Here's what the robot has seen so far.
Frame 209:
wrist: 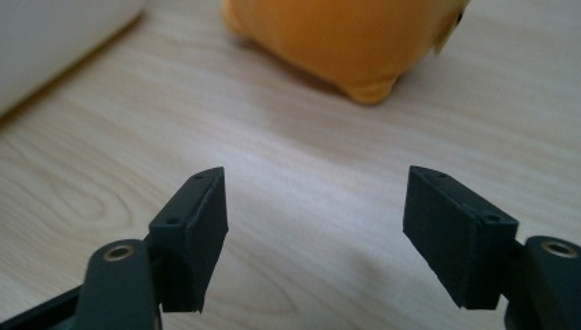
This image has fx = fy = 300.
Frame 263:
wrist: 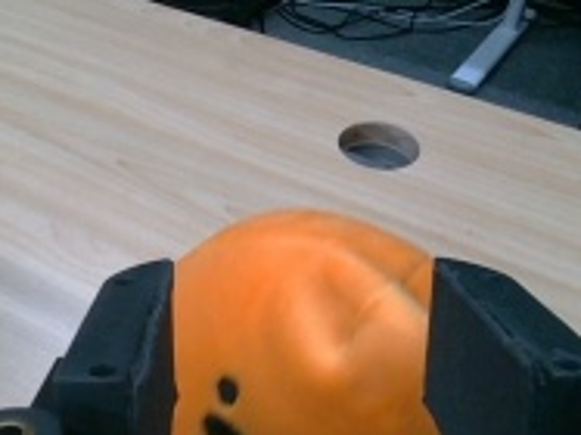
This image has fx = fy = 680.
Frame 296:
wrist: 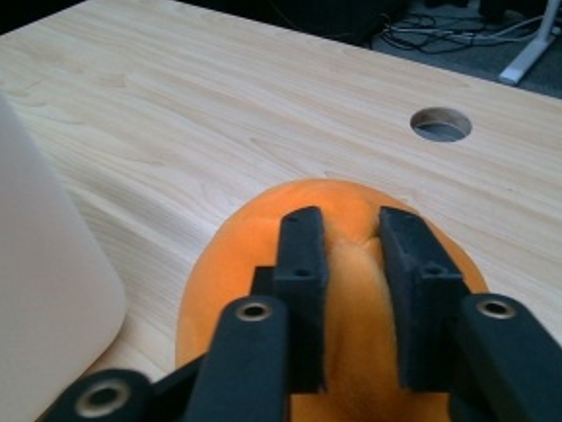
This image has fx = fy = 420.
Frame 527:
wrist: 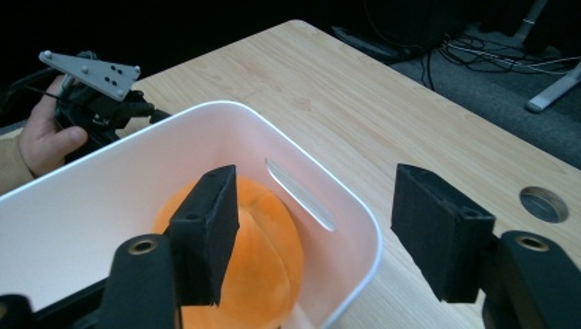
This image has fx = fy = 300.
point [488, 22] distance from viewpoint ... 1834 mm
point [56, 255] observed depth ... 226 mm
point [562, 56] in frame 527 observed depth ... 1647 mm
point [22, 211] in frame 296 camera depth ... 165 mm
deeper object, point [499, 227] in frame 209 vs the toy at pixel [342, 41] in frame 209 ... the toy at pixel [342, 41] in frame 209
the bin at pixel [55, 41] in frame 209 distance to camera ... 156 mm
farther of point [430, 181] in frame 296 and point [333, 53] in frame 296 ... point [333, 53] in frame 296
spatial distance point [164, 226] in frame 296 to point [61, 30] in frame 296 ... 408 mm
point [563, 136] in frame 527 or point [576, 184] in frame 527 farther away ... point [563, 136] in frame 527
